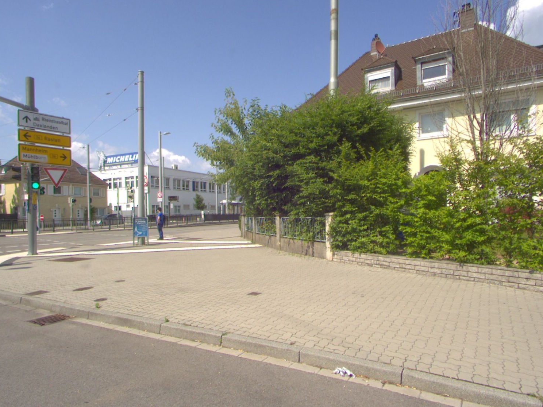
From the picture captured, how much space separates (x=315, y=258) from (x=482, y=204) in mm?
4839

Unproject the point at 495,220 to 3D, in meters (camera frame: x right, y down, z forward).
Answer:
(3.92, 0.29, 6.34)

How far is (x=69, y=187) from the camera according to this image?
50.3m

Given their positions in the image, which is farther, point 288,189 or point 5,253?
point 5,253

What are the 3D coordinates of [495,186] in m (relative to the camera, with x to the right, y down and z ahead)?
(3.97, -0.30, 6.43)

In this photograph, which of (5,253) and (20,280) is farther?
(5,253)

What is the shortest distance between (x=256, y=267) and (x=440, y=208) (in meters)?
4.38

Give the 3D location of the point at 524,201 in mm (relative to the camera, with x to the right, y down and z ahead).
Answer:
(4125, -27, 5924)

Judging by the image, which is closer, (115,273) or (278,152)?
(115,273)

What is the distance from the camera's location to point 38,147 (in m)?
13.1

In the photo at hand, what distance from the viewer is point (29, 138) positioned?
1288 cm

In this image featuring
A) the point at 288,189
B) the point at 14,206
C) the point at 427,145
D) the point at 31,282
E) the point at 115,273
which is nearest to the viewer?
the point at 31,282

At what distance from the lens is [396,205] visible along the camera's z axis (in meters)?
8.13

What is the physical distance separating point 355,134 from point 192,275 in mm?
5389

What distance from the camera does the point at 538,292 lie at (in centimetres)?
564

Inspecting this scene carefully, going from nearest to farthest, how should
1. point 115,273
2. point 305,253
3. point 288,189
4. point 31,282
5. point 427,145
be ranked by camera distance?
1. point 31,282
2. point 115,273
3. point 305,253
4. point 288,189
5. point 427,145

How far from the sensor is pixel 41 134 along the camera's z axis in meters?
13.2

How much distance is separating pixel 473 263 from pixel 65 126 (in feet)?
47.0

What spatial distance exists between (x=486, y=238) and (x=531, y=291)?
1.09m

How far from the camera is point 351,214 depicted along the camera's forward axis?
9.14 metres

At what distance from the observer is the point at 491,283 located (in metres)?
6.18

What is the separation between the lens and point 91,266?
9.58 m

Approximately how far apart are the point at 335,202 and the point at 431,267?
3170 millimetres
